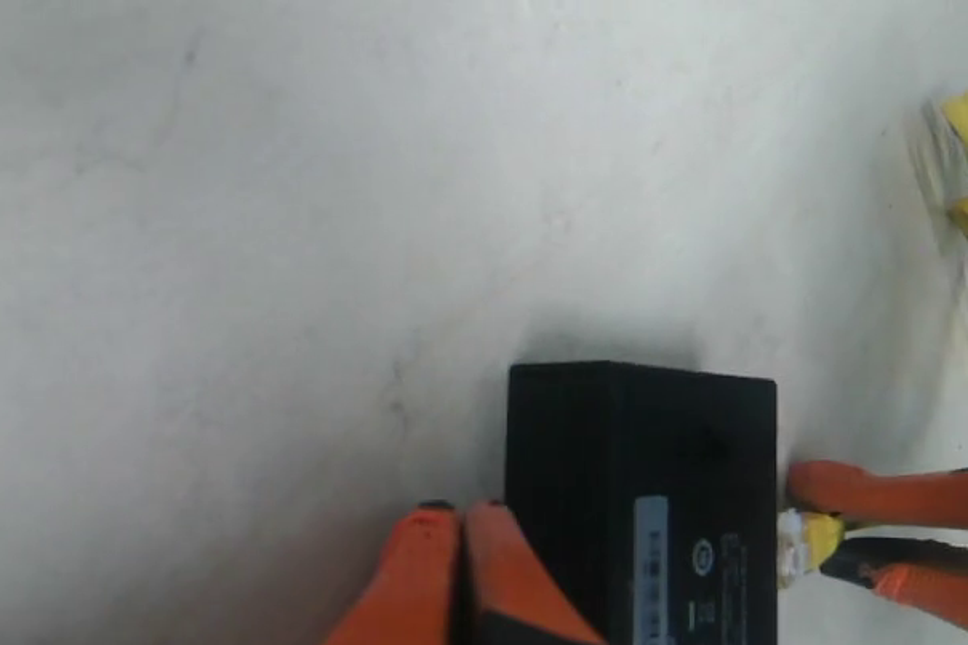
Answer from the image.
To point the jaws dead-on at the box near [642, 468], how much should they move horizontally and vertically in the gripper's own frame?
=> 26mm to the right, 14mm up.
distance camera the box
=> 117mm.
